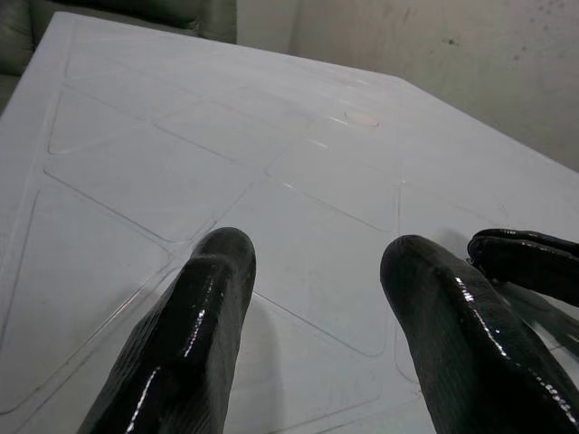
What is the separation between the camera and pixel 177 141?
0.962 ft

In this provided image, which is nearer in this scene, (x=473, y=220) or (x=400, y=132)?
(x=473, y=220)

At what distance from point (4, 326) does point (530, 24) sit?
113.1cm

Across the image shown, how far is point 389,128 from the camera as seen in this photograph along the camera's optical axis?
19.21 inches

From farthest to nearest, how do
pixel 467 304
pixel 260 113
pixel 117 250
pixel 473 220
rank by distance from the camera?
pixel 260 113, pixel 473 220, pixel 117 250, pixel 467 304

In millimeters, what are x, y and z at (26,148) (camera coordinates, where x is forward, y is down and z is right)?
(231, -42, -168)

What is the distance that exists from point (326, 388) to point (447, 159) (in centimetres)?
36.4

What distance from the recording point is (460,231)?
274 mm

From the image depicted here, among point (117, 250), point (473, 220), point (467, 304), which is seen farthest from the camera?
point (473, 220)

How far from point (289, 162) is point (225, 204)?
98mm

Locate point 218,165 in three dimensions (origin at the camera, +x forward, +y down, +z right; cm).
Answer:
(27.5, -3.7, -5.6)

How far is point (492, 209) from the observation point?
1.084ft

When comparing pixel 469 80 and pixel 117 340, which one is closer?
pixel 117 340

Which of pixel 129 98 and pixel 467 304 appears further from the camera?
pixel 129 98

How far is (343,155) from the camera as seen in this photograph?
0.356 m

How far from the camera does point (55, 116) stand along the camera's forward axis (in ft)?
0.929

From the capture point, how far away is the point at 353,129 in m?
0.442

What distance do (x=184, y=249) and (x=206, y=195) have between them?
58mm

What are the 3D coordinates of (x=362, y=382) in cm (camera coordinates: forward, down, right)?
(14.0, 6.4, 2.6)

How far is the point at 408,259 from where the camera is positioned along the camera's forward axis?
0.090m

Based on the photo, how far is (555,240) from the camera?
22.4 centimetres

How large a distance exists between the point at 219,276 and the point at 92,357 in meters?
0.081

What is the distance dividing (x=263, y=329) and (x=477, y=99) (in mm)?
1045
